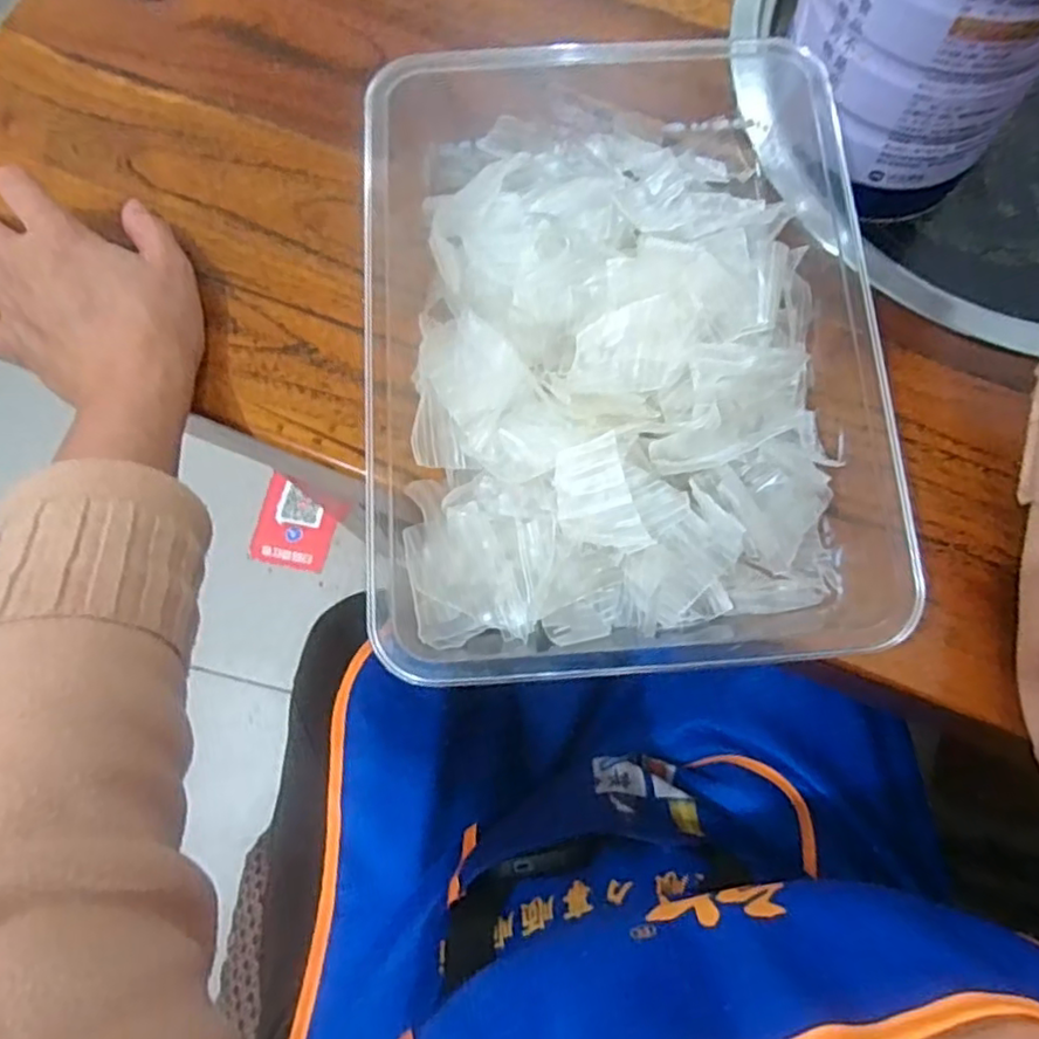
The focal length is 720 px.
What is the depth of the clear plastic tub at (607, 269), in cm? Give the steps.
Opposite edges: (632, 43), (632, 672)
Real span ~ 31.5 cm
Span in the image = 672 - 43 = 629 px
Depth = focal length * real span / span in the image = 720 * 31.5 / 629 = 36.1 cm
